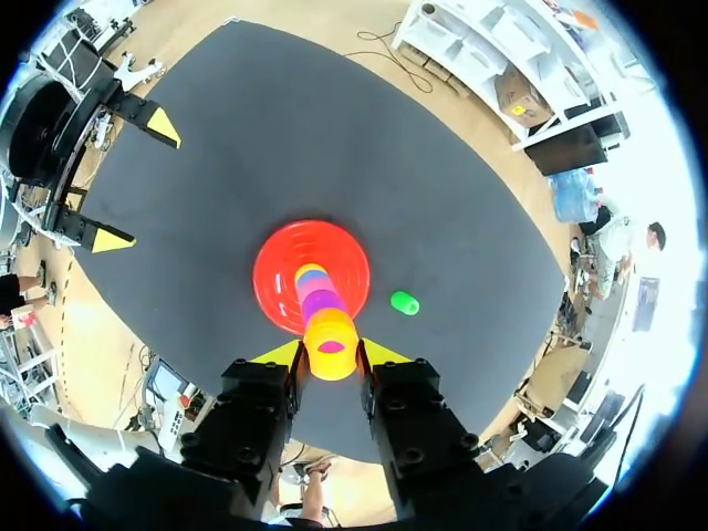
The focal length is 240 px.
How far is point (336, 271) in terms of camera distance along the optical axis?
1.078 ft

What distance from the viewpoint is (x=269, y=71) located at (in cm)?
31.2

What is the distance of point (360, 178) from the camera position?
0.350 m

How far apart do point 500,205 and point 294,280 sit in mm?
426

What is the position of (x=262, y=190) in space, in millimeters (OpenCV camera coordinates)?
(-117, -102, 329)

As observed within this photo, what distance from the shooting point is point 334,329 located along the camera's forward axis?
0.108 m

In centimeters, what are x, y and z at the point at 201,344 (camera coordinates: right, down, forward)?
(-23.4, 14.6, 32.7)

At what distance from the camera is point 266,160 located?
0.327 meters

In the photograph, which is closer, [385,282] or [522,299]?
[385,282]

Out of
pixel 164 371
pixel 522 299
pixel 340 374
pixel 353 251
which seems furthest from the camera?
pixel 164 371

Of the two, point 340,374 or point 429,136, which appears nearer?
point 340,374

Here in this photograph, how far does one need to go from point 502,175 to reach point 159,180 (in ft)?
5.506

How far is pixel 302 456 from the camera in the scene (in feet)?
3.257

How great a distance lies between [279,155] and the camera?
0.329 m

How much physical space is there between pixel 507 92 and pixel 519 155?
490mm

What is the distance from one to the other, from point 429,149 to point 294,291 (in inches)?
13.00

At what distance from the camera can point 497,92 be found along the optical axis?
38.47 inches

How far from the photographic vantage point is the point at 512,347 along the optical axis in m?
0.428

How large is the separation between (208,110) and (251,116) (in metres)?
0.090

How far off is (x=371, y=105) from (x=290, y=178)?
0.196 m

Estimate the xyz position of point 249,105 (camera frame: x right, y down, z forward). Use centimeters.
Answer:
(-15.4, -26.0, 31.4)

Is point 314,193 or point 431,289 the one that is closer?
point 314,193

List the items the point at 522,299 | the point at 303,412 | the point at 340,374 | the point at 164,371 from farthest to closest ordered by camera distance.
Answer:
the point at 164,371 > the point at 522,299 > the point at 303,412 > the point at 340,374
